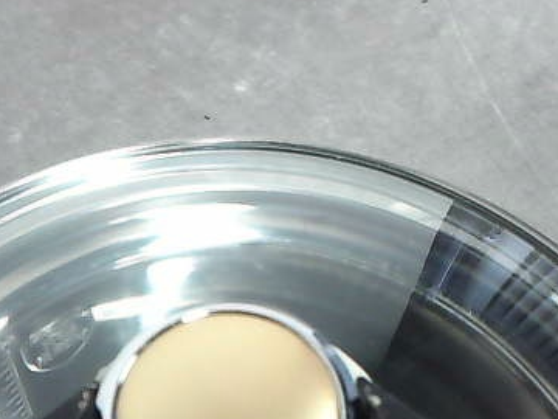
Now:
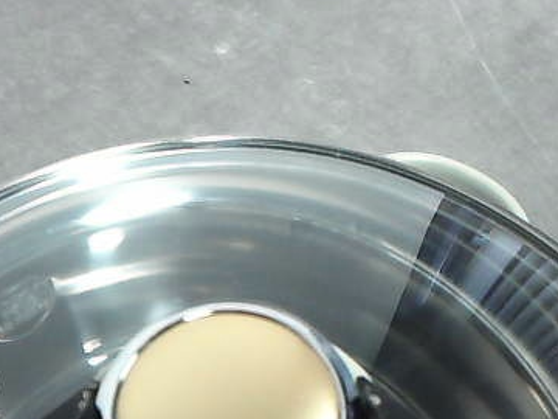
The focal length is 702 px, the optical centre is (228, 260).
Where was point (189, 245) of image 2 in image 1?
[234, 282]
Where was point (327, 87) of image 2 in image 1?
[344, 126]
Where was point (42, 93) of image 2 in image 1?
[66, 126]
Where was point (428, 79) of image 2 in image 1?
[442, 120]
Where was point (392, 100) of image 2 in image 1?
[407, 139]
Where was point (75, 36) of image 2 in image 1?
[98, 71]
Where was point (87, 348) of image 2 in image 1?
hidden
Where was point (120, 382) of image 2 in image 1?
moved
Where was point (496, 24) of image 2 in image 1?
[507, 68]
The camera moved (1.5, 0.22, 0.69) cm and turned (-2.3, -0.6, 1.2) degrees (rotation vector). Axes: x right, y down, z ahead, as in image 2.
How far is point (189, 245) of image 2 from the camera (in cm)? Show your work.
Match in image 1: (234, 282)
Lens distortion: small
Corrected for the turn = (234, 282) rotated by (2.3, 0.6, -1.2) degrees = (242, 254)
Shift in x = 242 − 189 = 53 px
Pixels from centre = 242 − 228 = 14 px
Depth = (focal length × move right − pixels from centre × move ahead) / shift = (702 × 1.5 − 14 × 0.69) / 53 = (1053 − 9.66) / 53 = 1043.34 / 53 = 19.7 cm
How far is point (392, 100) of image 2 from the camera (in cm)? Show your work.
Match in image 1: (407, 139)
Lens distortion: small
Corrected for the turn = (407, 139) rotated by (2.3, 0.6, -1.2) degrees = (413, 106)
Shift in x = 413 − 392 = 21 px
Pixels from centre = 413 − 228 = 185 px
Depth = (focal length × move right − pixels from centre × move ahead) / shift = (702 × 1.5 − 185 × 0.69) / 21 = (1053 − 127.65) / 21 = 925.35 / 21 = 44.1 cm
